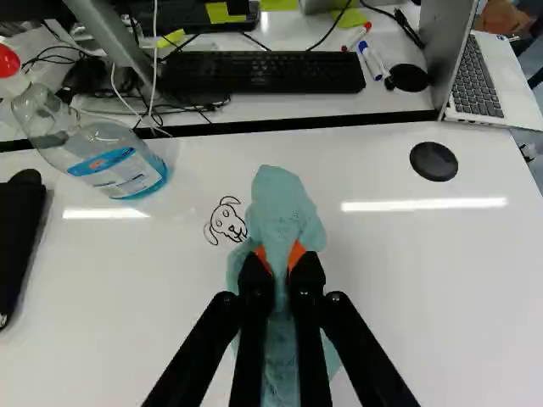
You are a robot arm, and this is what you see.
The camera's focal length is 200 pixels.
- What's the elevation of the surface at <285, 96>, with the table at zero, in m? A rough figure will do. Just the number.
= 0.00
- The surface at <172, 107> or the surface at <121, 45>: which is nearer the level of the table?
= surface at <172, 107>
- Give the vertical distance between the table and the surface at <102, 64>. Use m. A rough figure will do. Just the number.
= 0.05
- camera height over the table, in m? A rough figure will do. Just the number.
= 0.34
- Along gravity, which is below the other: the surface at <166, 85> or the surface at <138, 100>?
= surface at <138, 100>
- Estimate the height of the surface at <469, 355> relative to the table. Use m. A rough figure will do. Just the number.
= 0.00
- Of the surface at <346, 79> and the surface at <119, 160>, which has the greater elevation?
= surface at <119, 160>
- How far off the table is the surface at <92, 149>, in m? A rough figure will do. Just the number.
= 0.13
